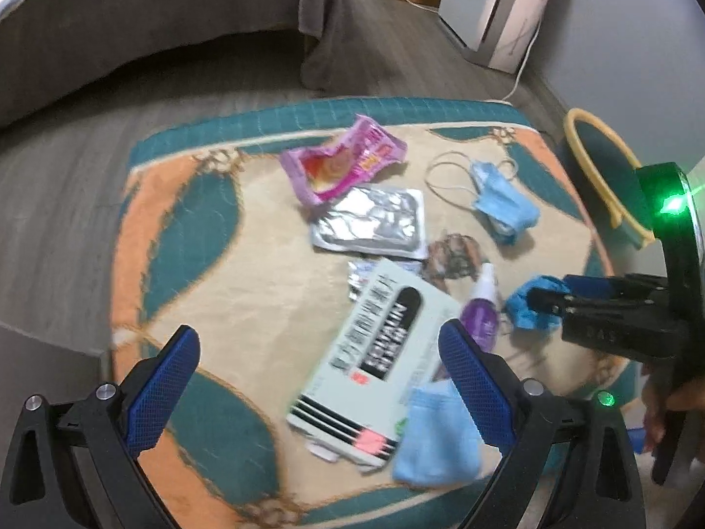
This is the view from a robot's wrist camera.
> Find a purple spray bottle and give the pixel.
(482, 311)
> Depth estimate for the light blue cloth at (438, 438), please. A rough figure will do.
14cm
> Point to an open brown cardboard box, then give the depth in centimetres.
I can't find the open brown cardboard box in this picture.
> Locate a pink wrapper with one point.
(345, 159)
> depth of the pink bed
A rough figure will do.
I'd need a view that shows the pink bed, and this one doesn't.
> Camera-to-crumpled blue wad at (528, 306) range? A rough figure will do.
20cm
